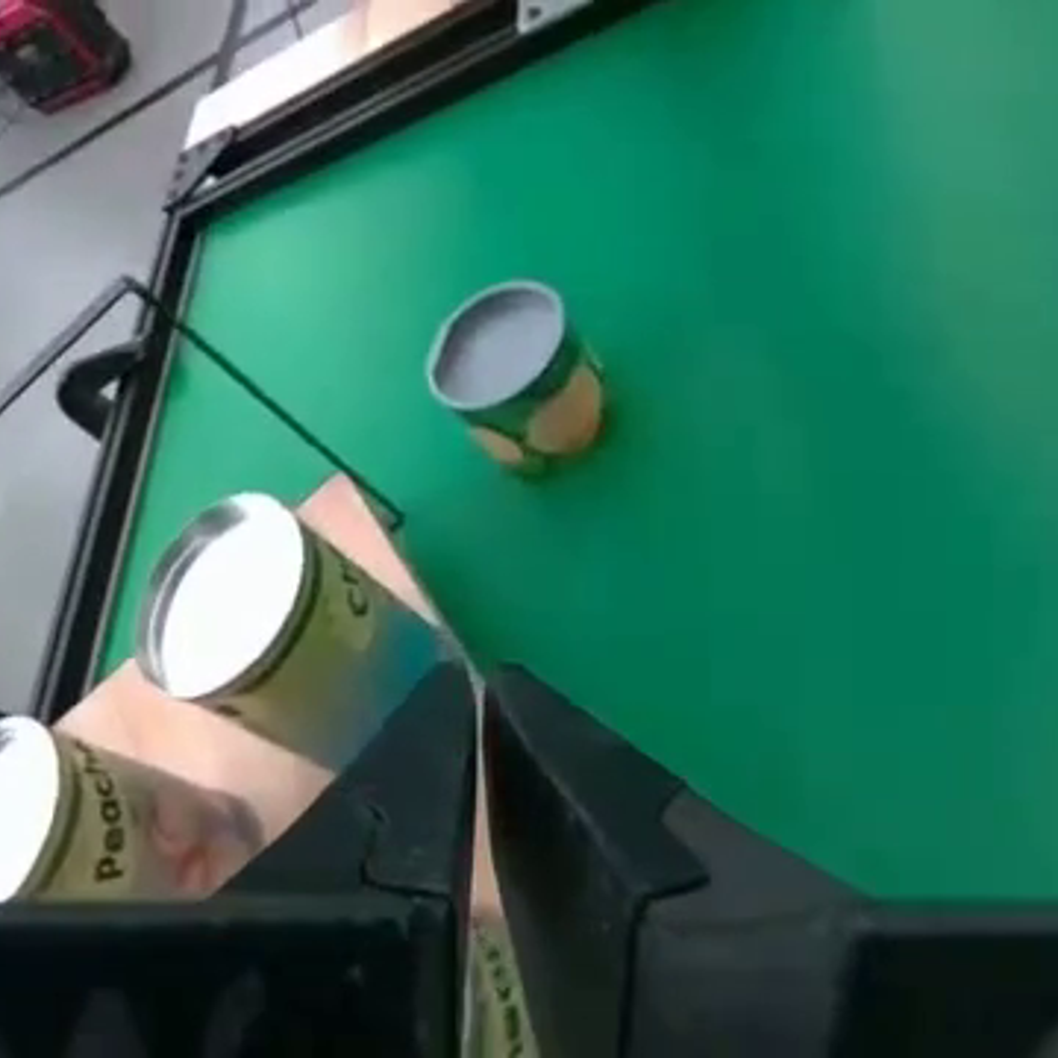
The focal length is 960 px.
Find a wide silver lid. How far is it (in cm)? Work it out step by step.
Pixel: (227, 571)
Opposite edges: (154, 683), (288, 511)
Size in pixels = sqrt((288 - 154)**2 + (683 - 511)**2) = 218 px
Actual size ~ 6.5 cm
Depth = focal length * actual size / size in pixels = 960 * 6.5 / 218 = 28.6 cm
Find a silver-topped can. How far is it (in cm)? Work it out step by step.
Pixel: (280, 642)
Opposite edges: (218, 710), (343, 557)
Size in pixels = sqrt((343 - 218)**2 + (710 - 557)**2) = 198 px
Actual size ~ 5.8 cm
Depth = focal length * actual size / size in pixels = 960 * 5.8 / 198 = 28.1 cm
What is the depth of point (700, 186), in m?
0.451
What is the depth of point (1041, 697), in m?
0.279
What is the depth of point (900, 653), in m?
0.307
